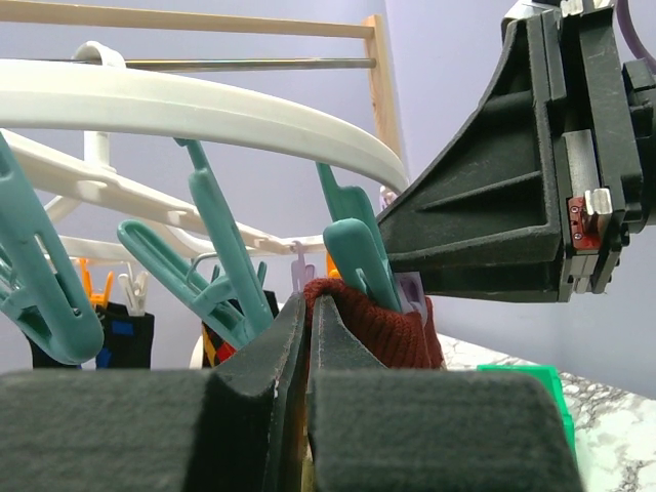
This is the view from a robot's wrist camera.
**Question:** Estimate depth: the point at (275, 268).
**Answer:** About 76.1 centimetres

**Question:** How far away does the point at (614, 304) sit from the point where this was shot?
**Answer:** About 69.7 centimetres

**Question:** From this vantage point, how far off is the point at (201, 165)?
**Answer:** About 11.8 centimetres

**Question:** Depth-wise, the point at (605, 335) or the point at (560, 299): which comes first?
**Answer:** The point at (560, 299)

